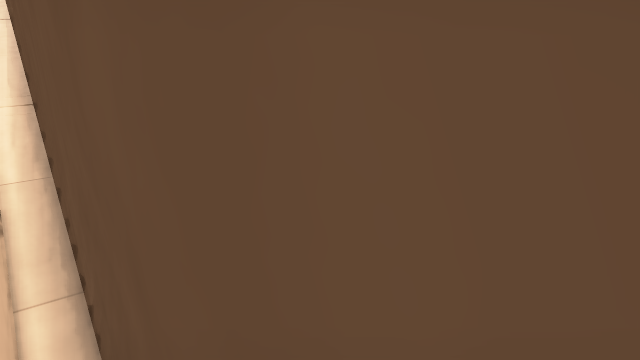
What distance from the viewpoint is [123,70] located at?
0.22 m

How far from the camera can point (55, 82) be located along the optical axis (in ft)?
2.04

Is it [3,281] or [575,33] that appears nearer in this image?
[575,33]

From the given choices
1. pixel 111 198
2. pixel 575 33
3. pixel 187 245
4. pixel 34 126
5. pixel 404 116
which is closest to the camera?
pixel 575 33

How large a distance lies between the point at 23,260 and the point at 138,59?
4.645ft

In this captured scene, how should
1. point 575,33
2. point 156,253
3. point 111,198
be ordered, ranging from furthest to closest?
point 111,198 > point 156,253 > point 575,33

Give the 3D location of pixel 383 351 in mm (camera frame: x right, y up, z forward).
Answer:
(12, -32, 81)

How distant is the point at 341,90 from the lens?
0.08 meters

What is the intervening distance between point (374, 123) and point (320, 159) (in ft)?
0.06

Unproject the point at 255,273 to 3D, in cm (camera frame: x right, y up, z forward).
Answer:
(-1.9, -2.7, 12.6)

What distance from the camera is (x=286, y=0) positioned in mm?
85

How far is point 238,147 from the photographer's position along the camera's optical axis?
119 mm

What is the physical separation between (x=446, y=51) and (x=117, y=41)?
211 millimetres

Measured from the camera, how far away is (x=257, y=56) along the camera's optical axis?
0.327 feet

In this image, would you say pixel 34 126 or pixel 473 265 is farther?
pixel 34 126

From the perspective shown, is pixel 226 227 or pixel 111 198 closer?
pixel 226 227

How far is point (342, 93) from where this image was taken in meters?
0.08

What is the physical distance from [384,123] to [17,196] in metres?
1.81

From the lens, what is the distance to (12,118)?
189.8 centimetres

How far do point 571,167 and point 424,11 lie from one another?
0.090ft

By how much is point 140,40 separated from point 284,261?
5.04 inches

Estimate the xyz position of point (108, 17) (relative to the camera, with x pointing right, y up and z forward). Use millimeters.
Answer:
(-111, 86, 229)

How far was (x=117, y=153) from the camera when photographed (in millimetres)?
289
